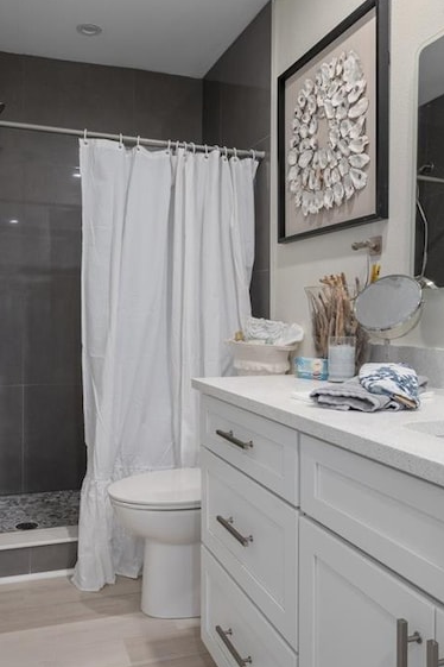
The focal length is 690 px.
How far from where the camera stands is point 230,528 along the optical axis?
6.16ft

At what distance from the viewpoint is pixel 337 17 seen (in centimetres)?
232

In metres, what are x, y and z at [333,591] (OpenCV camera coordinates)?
(0.20, 0.47, 1.31)

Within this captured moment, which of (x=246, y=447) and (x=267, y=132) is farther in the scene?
(x=267, y=132)

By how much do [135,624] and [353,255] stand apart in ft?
4.79

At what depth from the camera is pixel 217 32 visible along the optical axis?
3227mm

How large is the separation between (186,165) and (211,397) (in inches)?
48.5

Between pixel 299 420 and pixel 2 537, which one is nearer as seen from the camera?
pixel 299 420

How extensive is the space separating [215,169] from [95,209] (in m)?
0.54

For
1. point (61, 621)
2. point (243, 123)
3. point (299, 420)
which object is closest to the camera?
point (299, 420)

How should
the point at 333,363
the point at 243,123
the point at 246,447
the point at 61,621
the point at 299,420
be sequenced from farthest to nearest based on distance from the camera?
the point at 243,123 > the point at 61,621 > the point at 333,363 > the point at 246,447 > the point at 299,420

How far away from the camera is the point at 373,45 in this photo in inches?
81.3

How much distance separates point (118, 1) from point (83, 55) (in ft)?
2.39

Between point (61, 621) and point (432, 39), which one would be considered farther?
point (61, 621)

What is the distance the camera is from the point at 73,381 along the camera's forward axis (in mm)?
3782

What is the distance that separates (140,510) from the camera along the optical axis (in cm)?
243

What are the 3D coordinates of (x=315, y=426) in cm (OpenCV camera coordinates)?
(18, 18, 136)

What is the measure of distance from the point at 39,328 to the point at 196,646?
195 centimetres

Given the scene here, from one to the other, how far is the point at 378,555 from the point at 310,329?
148 centimetres

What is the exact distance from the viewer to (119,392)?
2829 mm

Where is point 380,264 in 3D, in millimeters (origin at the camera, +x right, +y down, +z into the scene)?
(494, -216, 2113)

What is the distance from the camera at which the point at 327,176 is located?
2.37m

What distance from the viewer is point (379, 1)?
2.01 metres
